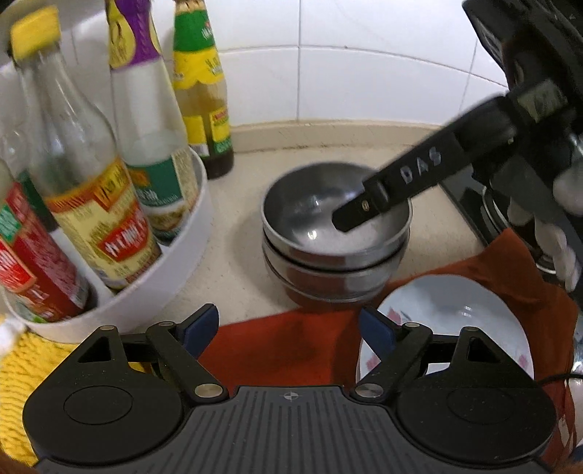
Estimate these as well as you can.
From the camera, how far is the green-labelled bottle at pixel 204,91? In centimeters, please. 26.8 centimetres
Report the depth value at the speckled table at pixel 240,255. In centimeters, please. 29.2 centimetres
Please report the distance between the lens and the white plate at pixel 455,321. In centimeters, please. 22.6 centimetres
